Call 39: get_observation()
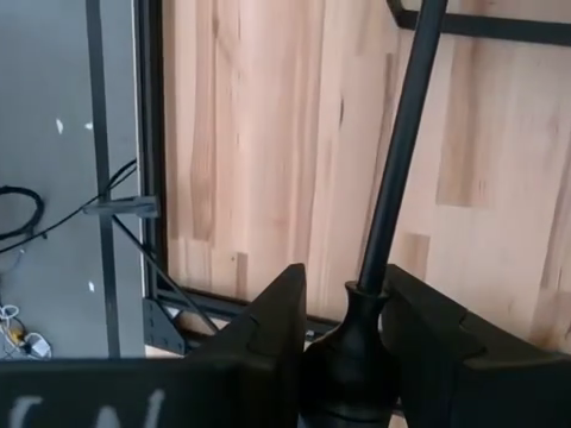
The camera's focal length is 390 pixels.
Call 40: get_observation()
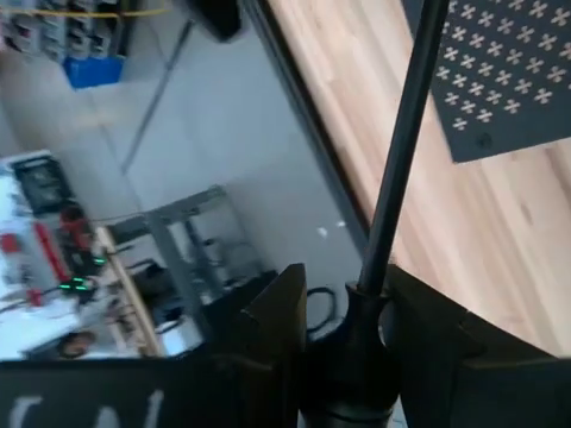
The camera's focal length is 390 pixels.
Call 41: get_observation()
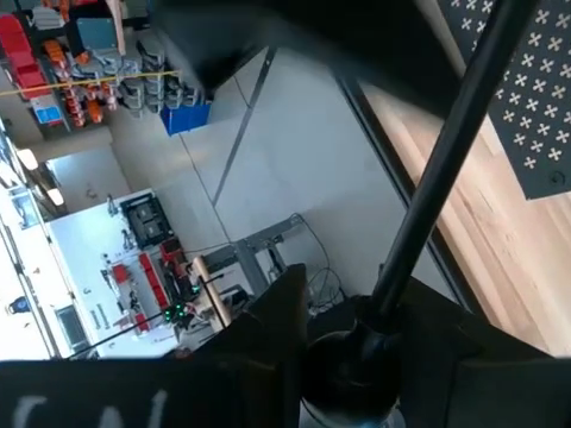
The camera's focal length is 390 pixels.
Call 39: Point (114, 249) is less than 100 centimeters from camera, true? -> nope
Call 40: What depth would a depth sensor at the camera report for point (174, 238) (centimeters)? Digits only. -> 288.1
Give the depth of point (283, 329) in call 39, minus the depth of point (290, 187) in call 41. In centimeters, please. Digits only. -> -276.6
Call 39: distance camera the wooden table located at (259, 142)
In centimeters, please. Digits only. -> 38.3
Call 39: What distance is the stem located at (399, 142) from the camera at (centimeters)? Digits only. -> 8.7
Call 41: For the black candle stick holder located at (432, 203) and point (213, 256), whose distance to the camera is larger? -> point (213, 256)
